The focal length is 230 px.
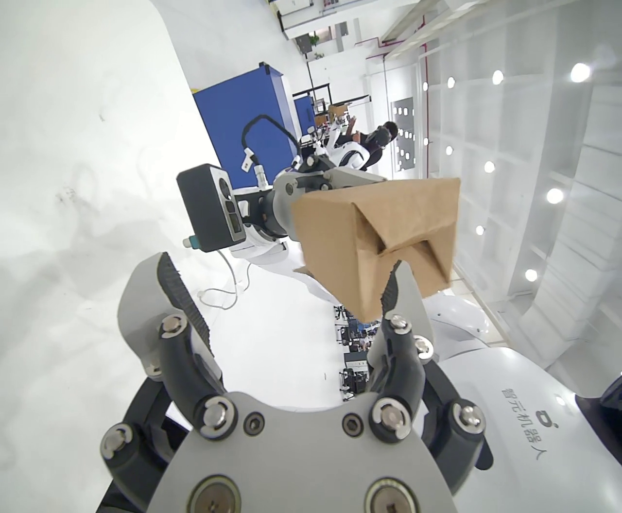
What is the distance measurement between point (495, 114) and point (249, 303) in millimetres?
6328

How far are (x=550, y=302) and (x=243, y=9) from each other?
7.683m

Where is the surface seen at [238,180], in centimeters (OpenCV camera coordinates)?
(-28.9, -36.7, 103.6)

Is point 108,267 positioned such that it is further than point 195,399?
Yes

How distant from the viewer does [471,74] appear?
16.328 feet

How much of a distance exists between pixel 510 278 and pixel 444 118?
180.90 inches

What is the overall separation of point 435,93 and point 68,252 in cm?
872.6

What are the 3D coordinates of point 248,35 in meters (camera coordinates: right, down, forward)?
(-0.811, -3.383, 3.264)

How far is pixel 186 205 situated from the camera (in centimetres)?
17.9

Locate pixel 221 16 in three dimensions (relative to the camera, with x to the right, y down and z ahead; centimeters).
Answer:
(-96.3, -292.4, 254.3)

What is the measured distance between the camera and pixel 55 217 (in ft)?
0.790

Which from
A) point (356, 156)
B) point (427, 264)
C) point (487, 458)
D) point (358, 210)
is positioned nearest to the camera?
point (358, 210)

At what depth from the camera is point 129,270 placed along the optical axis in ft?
1.056

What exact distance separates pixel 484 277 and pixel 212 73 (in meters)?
7.356

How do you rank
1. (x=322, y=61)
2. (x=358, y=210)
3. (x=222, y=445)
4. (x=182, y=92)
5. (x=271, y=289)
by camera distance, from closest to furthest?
(x=222, y=445) < (x=358, y=210) < (x=182, y=92) < (x=271, y=289) < (x=322, y=61)

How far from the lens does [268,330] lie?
2.756 metres

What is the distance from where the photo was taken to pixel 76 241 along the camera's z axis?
259 millimetres

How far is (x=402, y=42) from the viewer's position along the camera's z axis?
627.2cm

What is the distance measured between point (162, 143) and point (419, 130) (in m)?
8.361

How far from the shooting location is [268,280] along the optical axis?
2995 millimetres

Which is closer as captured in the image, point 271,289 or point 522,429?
point 522,429

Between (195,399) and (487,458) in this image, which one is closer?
(195,399)

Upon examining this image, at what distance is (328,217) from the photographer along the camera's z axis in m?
0.152
